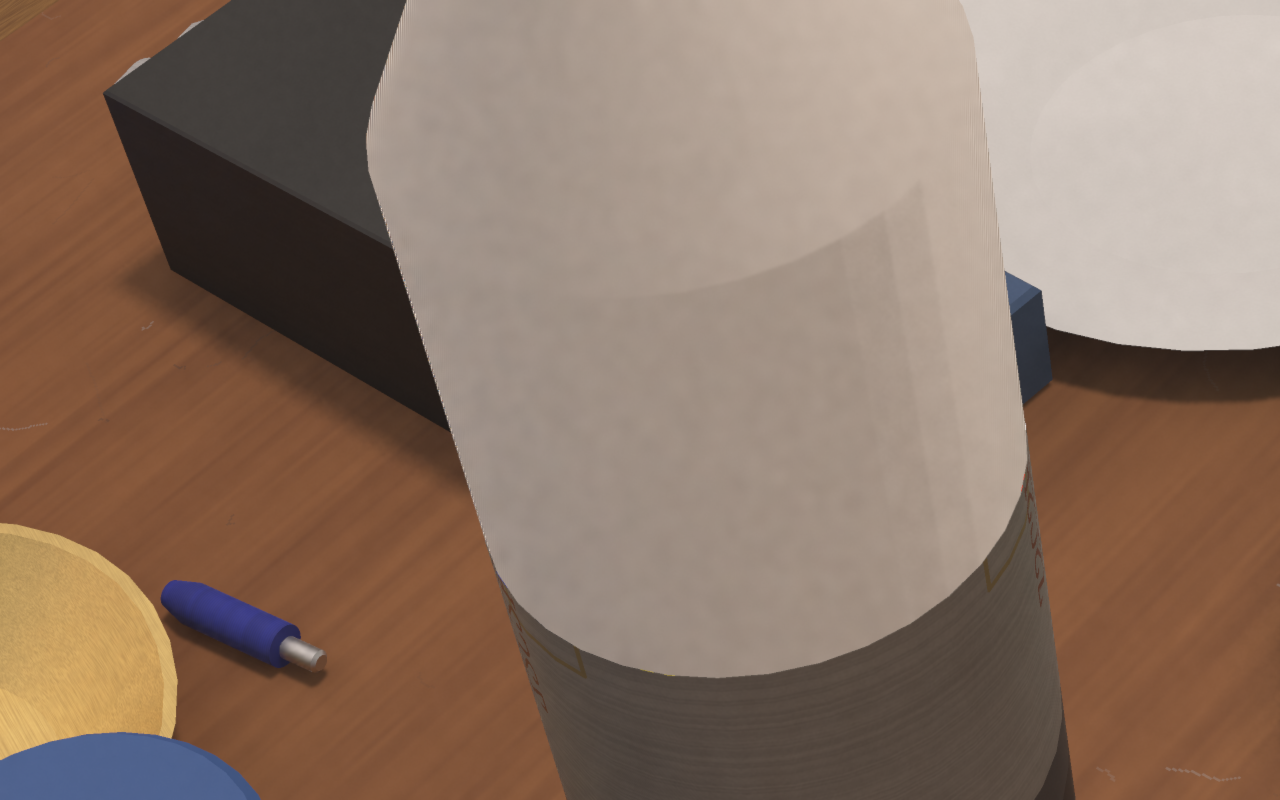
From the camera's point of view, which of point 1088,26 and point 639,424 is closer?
point 639,424

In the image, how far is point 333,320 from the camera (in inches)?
29.18

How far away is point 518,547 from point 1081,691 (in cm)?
21.8

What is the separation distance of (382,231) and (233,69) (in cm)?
8.2

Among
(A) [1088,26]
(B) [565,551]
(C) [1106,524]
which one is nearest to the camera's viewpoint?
(B) [565,551]

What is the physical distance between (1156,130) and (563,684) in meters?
0.336

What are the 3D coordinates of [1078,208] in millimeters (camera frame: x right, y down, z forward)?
(107, -47, 744)

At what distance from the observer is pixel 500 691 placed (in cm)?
67.0

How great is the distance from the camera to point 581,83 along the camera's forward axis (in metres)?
0.395

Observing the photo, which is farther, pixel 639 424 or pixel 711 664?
pixel 711 664

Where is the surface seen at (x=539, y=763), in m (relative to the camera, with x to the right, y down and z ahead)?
(-0.022, 0.078, 0.653)

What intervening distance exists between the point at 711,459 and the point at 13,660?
31.6cm

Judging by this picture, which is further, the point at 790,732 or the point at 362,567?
the point at 362,567

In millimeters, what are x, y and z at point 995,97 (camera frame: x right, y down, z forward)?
(90, -77, 773)

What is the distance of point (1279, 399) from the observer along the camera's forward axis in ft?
2.268

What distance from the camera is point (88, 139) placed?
84.7 cm

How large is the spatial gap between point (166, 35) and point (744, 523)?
48.5 cm

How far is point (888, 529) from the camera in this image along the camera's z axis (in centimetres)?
44.1

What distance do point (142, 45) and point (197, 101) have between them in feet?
0.449

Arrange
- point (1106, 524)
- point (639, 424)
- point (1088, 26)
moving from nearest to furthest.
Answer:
1. point (639, 424)
2. point (1106, 524)
3. point (1088, 26)

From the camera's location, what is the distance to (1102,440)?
2.270 ft

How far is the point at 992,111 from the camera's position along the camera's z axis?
0.770m

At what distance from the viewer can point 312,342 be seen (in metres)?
0.759
